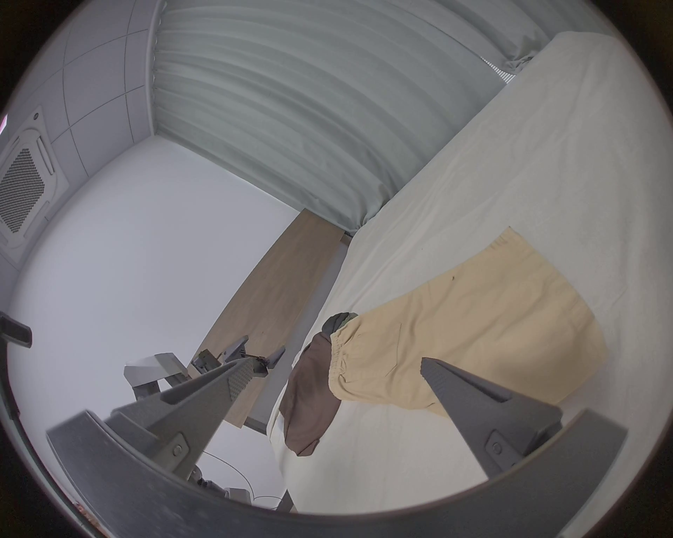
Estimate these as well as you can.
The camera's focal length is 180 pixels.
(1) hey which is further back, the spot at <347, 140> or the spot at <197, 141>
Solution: the spot at <197, 141>
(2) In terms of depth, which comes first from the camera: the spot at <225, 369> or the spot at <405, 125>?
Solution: the spot at <225, 369>
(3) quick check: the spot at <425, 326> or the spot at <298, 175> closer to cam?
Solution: the spot at <425, 326>
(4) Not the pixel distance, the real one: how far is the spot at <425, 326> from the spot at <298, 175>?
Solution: 1.306m
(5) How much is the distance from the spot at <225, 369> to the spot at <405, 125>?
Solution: 1.154m
